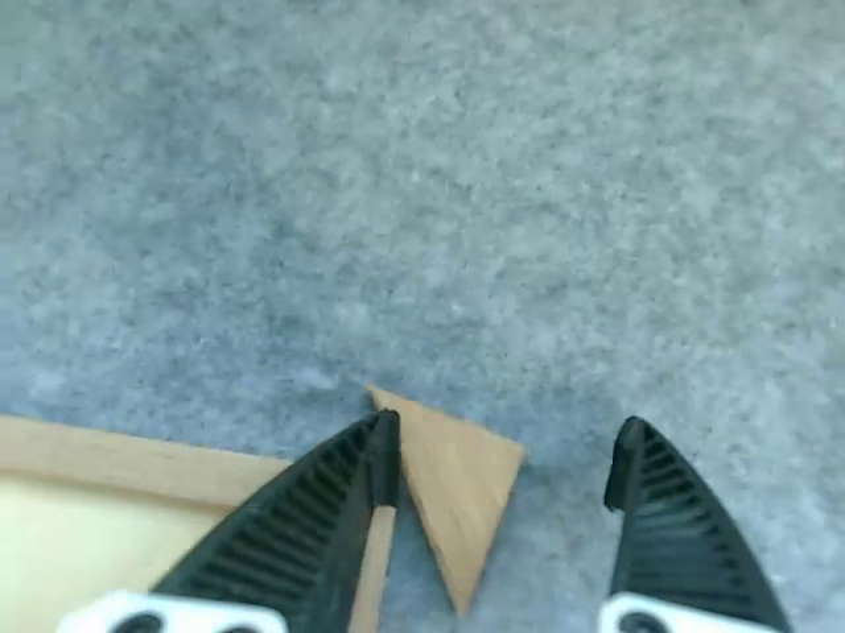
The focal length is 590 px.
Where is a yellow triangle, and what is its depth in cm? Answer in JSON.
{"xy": [458, 467], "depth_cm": 11.7}
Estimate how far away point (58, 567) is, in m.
0.118
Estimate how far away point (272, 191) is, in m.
0.141
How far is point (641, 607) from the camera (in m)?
0.074
